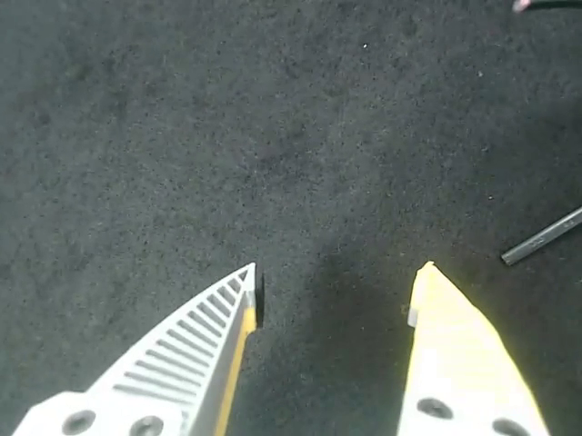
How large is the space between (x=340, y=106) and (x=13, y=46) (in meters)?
0.14

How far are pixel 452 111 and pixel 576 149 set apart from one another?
4.9 centimetres

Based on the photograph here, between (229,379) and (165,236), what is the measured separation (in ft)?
0.28

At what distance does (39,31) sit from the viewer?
0.17 m

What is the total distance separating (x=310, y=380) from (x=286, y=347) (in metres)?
0.02

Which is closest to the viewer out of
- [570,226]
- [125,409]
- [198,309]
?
[125,409]

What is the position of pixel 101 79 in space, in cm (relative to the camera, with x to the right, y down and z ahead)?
(-7.4, -5.5, 17.1)

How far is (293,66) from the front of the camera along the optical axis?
165 millimetres

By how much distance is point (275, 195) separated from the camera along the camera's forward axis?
0.544ft

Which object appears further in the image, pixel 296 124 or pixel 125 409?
pixel 296 124

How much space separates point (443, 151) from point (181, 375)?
127mm

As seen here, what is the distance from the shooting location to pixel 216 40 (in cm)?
16.8

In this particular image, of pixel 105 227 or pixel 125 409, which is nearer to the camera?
pixel 125 409

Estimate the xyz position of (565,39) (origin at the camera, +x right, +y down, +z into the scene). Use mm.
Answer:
(109, -67, 158)

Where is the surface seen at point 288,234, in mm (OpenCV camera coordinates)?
(3, 9, 165)

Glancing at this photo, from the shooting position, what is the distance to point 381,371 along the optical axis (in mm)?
162

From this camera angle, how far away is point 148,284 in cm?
16.9

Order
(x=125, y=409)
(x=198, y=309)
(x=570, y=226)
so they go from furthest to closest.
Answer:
(x=570, y=226)
(x=198, y=309)
(x=125, y=409)

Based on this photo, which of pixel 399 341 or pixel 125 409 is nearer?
pixel 125 409

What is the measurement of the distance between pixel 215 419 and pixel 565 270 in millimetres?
144

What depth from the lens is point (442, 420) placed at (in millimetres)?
71

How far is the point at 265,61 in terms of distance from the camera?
0.17 m

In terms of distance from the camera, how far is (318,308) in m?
0.16
